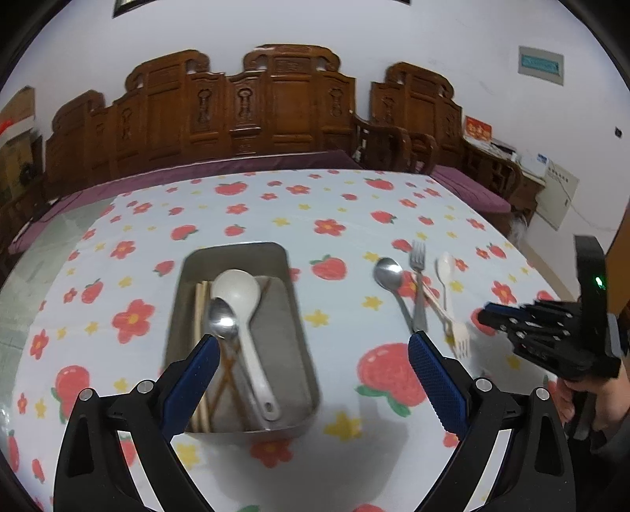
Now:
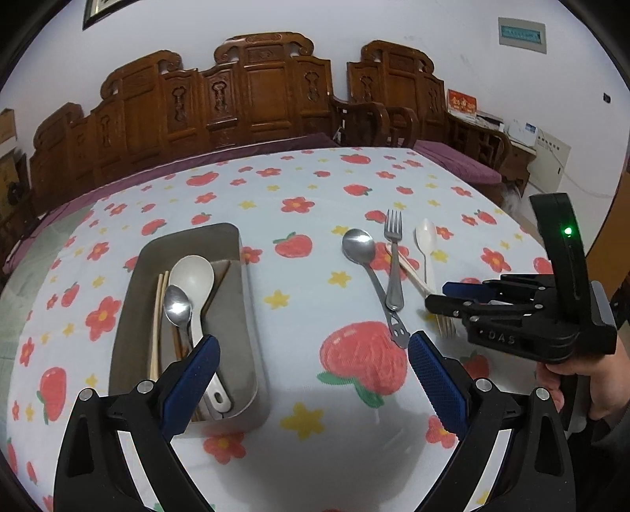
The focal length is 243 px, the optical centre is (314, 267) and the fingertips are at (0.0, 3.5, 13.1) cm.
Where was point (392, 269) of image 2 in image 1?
[417, 297]
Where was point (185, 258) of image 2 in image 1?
[228, 271]
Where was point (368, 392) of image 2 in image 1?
[398, 403]
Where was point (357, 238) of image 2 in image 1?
[388, 268]
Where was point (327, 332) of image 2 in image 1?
[363, 351]
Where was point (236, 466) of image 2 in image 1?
[282, 469]
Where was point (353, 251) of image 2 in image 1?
[385, 279]
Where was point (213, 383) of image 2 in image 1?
[263, 394]
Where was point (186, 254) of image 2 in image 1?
[229, 268]
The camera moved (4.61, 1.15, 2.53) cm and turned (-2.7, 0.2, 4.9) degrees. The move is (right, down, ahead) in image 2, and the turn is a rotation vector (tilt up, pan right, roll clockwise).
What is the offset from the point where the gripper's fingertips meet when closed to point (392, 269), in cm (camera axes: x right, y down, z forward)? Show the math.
Same point in image 1: (417, 297)
Lens distortion: too large to triangulate
Depth by eye: about 27.5 cm
Right of the camera: about 9.2 cm
Down from the camera: about 0.2 cm
Offset = (right, down, depth) - fingertips = (9.2, 0.2, 27.5) - (0.0, 3.5, 13.1) = (9.2, -3.3, 14.4) cm
If I closed now, would that point be between the fingertips? no
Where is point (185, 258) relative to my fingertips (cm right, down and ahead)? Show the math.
Same point in image 1: (228, 271)
Lens distortion: too large to triangulate
Depth by eye: about 25.0 cm
Right of the camera: about -14.9 cm
Down from the camera: about -1.1 cm
Offset = (right, down, depth) - fingertips = (-14.9, -1.1, 25.0) - (0.0, 3.5, 13.1) = (-14.9, -4.6, 11.9) cm
If I closed now, would that point be between the fingertips? no
